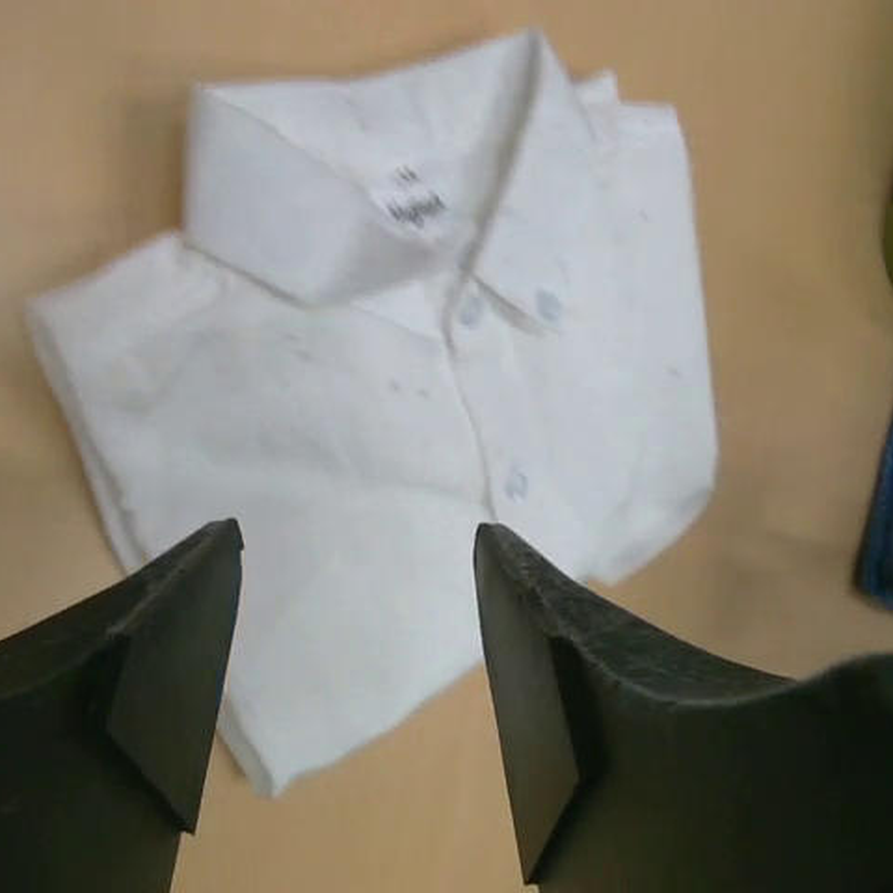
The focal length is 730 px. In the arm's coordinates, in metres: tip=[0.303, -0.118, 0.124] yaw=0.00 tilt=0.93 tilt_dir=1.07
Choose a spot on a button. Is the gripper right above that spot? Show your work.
Button: at (547, 302)
Where the gripper would land: (207, 482)
Gap right in the picture ~ 0.139 m
Gap up in the picture ~ 0.061 m
Picture right, in the arm's axes = (cos(yaw), sin(yaw)) = (cos(0.00), sin(0.00)) = (1.000, 0.000)
Picture up, in the arm's axes = (-sin(yaw), cos(yaw)) = (0.000, 1.000)
Move = gap right * picture right + gap up * picture up = 0.139 * (1.000, 0.000) + 0.061 * (0.000, 1.000) = (0.139, 0.061) m
Goal = tip + move = (0.303, -0.118) + (0.139, 0.061) = (0.442, -0.057) m
Distance to move = sqrt(0.139**2 + 0.061**2) = 0.152 m
Lined up (within 0.02 m)? 0.152 >= 0.02, so no
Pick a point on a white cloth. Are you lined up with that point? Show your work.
White cloth: at (419, 326)
Where the gripper would land: (207, 482)
Gap right in the picture ~ 0.077 m
Gap up in the picture ~ 0.049 m
Picture right, in the arm's axes = (cos(yaw), sin(yaw)) = (cos(0.00), sin(0.00)) = (1.000, 0.000)
Picture up, in the arm's axes = (-sin(yaw), cos(yaw)) = (0.000, 1.000)
Move = gap right * picture right + gap up * picture up = 0.077 * (1.000, 0.000) + 0.049 * (0.000, 1.000) = (0.077, 0.049) m
Goal = tip + move = (0.303, -0.118) + (0.077, 0.049) = (0.380, -0.069) m
Distance to move = sqrt(0.077**2 + 0.049**2) = 0.091 m
Lined up (within 0.02 m)? 0.091 >= 0.02, so no
